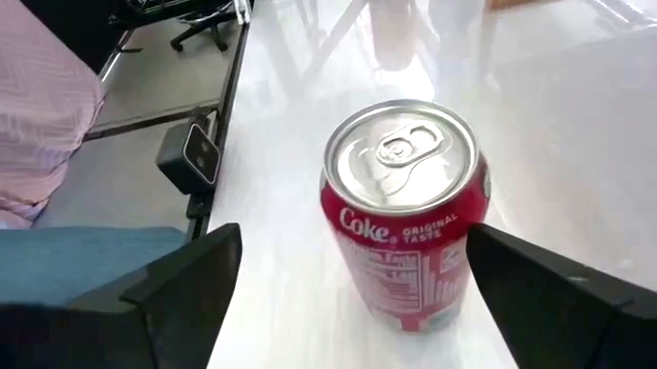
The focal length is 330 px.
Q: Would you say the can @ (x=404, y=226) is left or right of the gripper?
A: right
